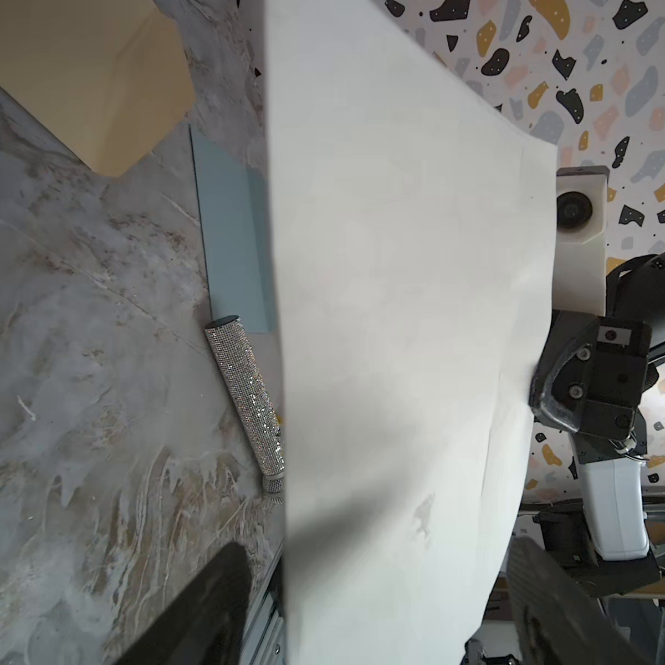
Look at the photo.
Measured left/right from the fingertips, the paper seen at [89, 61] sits 23.7 cm to the left.
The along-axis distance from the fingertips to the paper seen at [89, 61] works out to 30.8 cm.
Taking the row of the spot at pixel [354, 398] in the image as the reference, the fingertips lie below it.
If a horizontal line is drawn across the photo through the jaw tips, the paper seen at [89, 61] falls above it.
